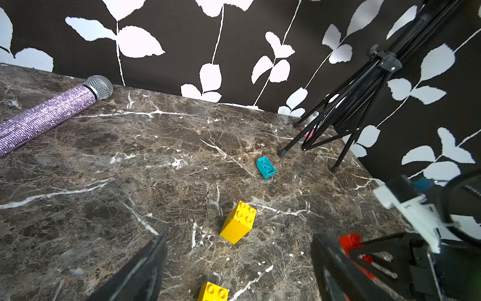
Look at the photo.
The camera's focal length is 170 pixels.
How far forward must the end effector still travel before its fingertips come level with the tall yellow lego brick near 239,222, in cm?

11.8 cm from the fingertips.

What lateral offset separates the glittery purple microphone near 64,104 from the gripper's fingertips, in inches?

Around 12.7 in to the left.

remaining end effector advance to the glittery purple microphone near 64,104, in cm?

25.3 cm or so.

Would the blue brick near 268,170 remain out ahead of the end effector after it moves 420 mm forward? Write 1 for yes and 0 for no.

0

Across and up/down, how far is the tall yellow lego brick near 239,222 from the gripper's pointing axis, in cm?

The gripper should go 0.5 cm to the right and 12.4 cm down.

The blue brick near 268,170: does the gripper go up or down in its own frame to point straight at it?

In the gripper frame, the vertical direction toward the blue brick near 268,170 is down.

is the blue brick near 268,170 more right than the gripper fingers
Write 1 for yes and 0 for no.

1

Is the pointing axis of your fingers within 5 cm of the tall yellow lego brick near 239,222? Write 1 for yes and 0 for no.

0

